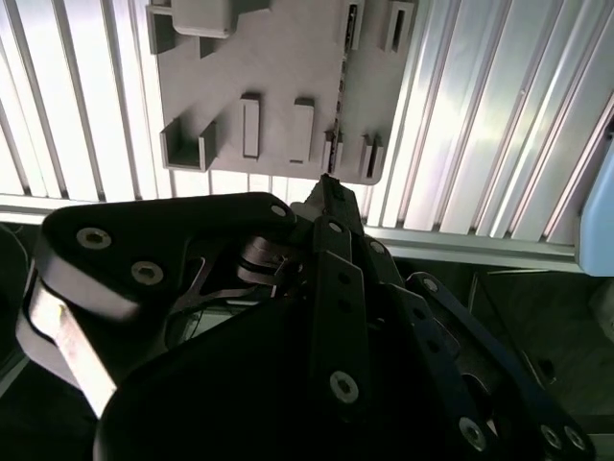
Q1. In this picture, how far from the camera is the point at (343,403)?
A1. 6.5cm

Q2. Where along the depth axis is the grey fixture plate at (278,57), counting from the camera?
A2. 31.5cm

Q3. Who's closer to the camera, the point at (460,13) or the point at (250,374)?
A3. the point at (250,374)

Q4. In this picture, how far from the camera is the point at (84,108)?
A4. 35.0cm

